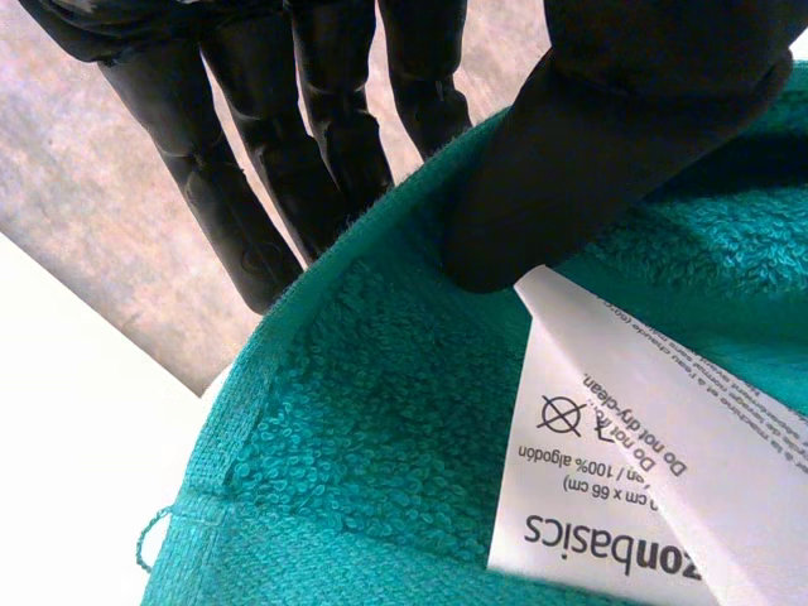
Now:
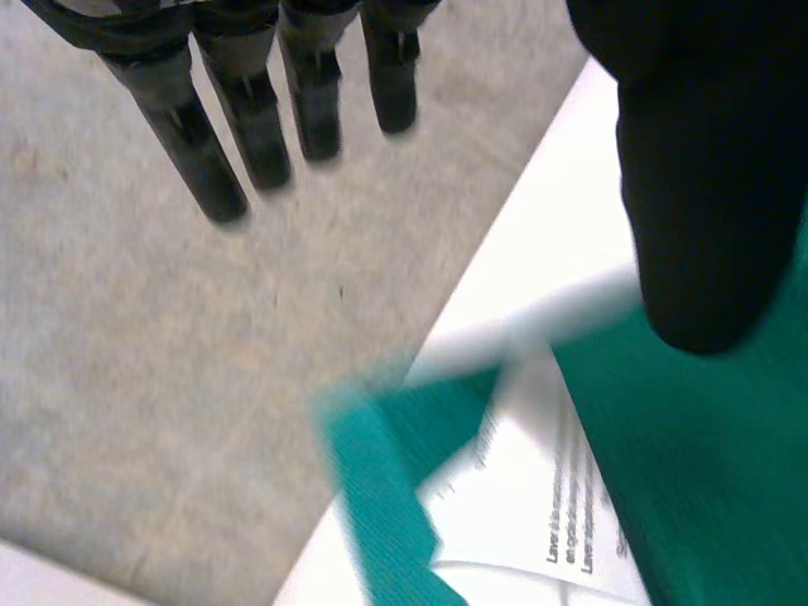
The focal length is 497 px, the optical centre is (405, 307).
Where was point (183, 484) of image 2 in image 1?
[182, 272]
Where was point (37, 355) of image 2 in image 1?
[100, 139]
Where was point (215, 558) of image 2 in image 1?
[188, 331]
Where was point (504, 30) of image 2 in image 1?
[527, 30]
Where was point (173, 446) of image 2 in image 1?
[183, 243]
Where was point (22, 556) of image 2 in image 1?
[55, 281]
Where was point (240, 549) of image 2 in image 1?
[208, 331]
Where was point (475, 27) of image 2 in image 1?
[508, 18]
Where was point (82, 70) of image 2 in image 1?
out of view
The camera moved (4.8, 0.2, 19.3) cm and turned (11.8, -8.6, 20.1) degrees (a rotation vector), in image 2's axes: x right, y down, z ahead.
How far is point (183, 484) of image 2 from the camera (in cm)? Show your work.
Same point in image 1: (182, 272)
Lens distortion: small
Corrected for the turn = (182, 272) rotated by (-11.8, 8.6, -20.1) degrees = (281, 436)
Disparity in x = 281 - 183 = 98 px
Pixels from centre = 281 - 405 = -124 px
Depth = (focal length * move right - pixels from centre * move ahead) / disparity = (497 * 4.8 - (-124) * 19.3) / 98 = (2385.6 - (-2393.2)) / 98 = 4778.8 / 98 = 48.8 cm
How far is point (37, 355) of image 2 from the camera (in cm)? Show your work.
Same point in image 1: (100, 139)
Lens distortion: small
Corrected for the turn = (100, 139) rotated by (-11.8, 8.6, -20.1) degrees = (182, 343)
Disparity in x = 182 - 37 = 145 px
Pixels from centre = 182 - 405 = -223 px
Depth = (focal length * move right - pixels from centre * move ahead) / disparity = (497 * 4.8 - (-223) * 19.3) / 145 = (2385.6 - (-4303.9)) / 145 = 6689.5 / 145 = 46.1 cm
